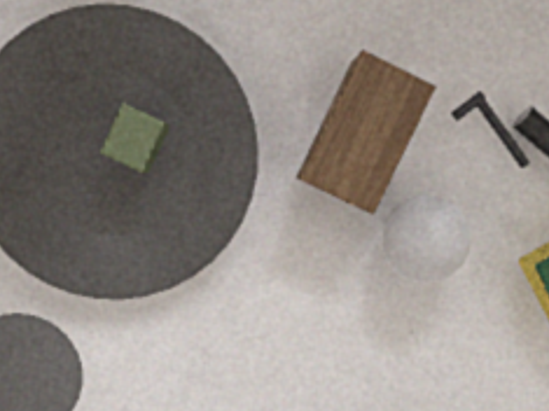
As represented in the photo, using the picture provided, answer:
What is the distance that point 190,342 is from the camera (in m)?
0.488

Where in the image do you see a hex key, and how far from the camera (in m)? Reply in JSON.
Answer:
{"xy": [494, 124], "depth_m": 0.480}

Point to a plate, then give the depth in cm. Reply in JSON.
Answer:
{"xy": [85, 194], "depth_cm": 47.7}

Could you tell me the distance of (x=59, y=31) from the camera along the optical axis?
1.512 feet

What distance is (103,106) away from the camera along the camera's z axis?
47.4cm

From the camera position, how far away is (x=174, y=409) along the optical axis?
0.490 m

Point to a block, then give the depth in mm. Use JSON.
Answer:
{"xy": [134, 138], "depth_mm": 441}

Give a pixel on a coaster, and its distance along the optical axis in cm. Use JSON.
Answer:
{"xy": [17, 377], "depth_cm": 48.2}
